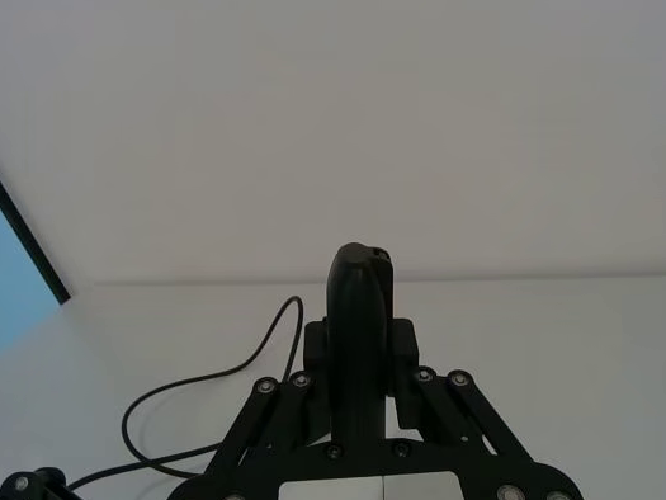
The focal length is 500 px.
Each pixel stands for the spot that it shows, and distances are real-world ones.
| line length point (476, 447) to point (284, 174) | 51 centimetres |
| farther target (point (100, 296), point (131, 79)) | point (100, 296) |
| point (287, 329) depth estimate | 60 centimetres |
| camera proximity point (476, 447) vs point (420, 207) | point (476, 447) |
